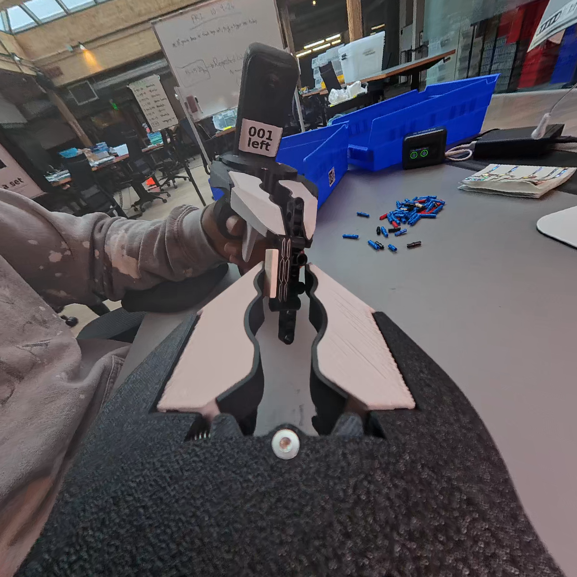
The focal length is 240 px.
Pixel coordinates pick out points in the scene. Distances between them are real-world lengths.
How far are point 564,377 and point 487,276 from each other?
10.7cm

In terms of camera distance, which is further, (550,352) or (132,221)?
(132,221)

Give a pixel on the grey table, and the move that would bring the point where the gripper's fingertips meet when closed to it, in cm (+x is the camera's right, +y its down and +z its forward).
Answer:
(437, 296), offset (14.3, 2.2, 8.1)

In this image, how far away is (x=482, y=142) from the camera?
17.25 inches

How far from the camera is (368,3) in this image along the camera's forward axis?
475.4 cm

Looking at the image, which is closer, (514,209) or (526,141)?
(514,209)

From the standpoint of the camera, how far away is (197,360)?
0.075 meters

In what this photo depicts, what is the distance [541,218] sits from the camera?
0.271m

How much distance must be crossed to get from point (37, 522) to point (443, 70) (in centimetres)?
679.4

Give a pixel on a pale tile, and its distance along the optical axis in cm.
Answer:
[271,273], 12.6 cm

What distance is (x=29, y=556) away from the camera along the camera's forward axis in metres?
0.041

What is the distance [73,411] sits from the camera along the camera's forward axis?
210mm

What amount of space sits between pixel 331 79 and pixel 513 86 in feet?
9.936

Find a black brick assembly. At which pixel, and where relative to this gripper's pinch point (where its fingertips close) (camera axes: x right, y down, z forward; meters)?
(285, 284), offset (-0.001, 0.012, -0.023)

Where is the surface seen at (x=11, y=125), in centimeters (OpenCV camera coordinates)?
(-518.2, -304.8, 453.4)

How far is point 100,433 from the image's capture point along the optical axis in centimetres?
5.7

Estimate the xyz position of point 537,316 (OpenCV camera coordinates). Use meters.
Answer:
(0.198, 0.022, 0.192)

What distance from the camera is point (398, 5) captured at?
4754 mm

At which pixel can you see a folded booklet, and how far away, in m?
(515, 181), 0.320 m

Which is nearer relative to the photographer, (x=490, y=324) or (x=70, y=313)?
(x=490, y=324)
